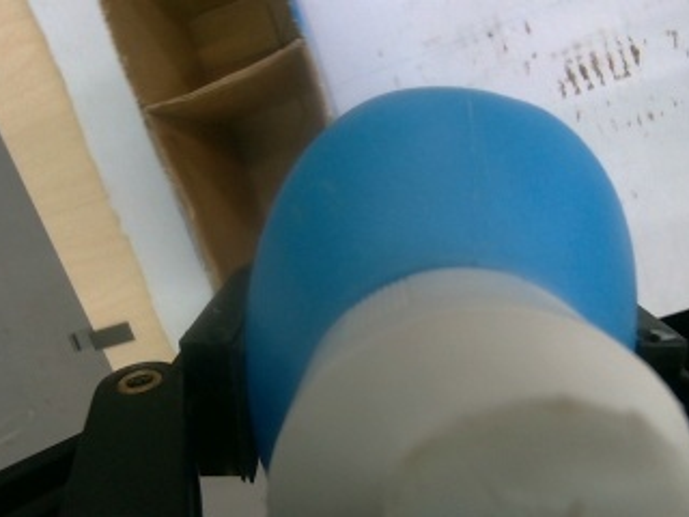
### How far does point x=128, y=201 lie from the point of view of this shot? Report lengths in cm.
About 44.8 cm.

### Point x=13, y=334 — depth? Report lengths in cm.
Point x=13, y=334 sits about 123.2 cm away.

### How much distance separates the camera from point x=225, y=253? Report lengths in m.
It's roughly 0.307 m from the lens.

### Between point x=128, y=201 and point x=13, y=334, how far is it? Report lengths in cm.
About 104.8 cm apart.

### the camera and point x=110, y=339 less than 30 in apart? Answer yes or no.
Yes.

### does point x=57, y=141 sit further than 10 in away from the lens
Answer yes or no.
Yes.

